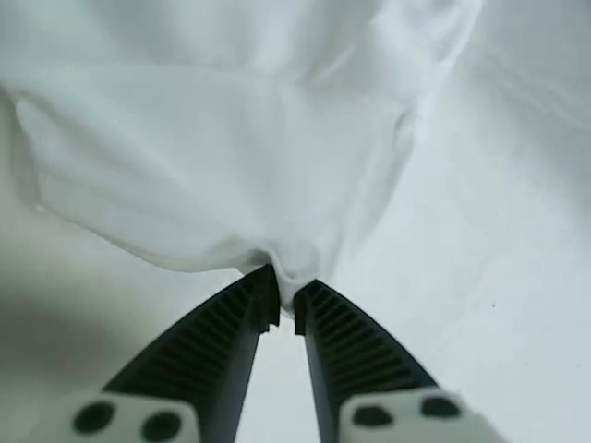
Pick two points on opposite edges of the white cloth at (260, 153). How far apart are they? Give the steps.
True size ≈ 14.2 cm
Opposite edges: (18, 153), (407, 153)
Size in the image = 407 - 18 = 389 px
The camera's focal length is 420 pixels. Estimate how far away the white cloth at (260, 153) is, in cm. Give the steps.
Depth = focal length × true size / size in the image = 420 × 14.2 / 389 = 15.3 cm
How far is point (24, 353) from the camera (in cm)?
17.3
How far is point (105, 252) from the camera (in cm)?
16.3
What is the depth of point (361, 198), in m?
0.158
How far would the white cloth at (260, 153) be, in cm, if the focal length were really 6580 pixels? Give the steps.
Depth = focal length × true size / size in the image = 6580 × 14.2 / 389 = 240.2 cm
